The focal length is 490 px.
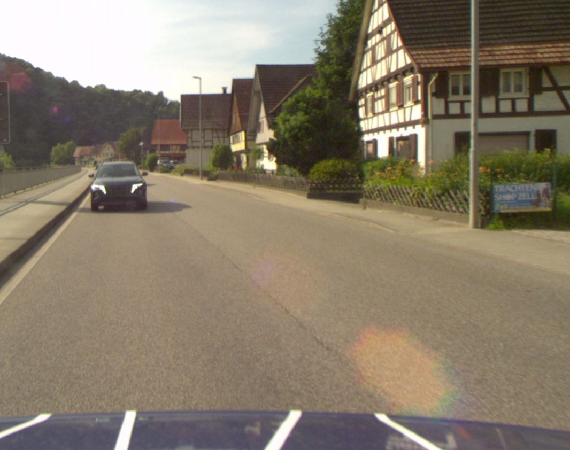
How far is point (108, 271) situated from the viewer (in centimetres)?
730

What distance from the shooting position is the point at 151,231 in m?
11.7

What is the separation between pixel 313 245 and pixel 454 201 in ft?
10.7

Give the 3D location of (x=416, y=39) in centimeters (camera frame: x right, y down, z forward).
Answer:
(486, -735, 2102)

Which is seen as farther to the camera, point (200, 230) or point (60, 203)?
point (60, 203)

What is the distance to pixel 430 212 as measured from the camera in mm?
12408

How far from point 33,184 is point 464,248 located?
2191 centimetres

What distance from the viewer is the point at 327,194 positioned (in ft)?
63.7

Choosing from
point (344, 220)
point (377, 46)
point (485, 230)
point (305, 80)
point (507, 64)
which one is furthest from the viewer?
point (305, 80)

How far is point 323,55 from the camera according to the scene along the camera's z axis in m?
29.7

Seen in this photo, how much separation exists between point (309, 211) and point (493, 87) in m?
9.12

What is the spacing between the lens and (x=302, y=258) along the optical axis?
8932mm

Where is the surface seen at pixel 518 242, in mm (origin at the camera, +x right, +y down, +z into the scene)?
(3810, 220, 10306)

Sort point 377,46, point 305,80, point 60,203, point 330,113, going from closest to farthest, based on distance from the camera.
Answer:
point 60,203 < point 330,113 < point 377,46 < point 305,80

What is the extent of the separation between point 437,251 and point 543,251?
145 cm

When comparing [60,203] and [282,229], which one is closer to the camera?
[282,229]

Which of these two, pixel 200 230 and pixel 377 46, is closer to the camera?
pixel 200 230

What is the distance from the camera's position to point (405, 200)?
43.5ft

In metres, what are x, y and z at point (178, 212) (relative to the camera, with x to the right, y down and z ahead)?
(-3.48, -0.35, 15.84)

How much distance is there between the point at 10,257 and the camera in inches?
284

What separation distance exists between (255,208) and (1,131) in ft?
34.1

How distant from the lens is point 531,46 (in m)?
21.0

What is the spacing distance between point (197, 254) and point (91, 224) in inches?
200
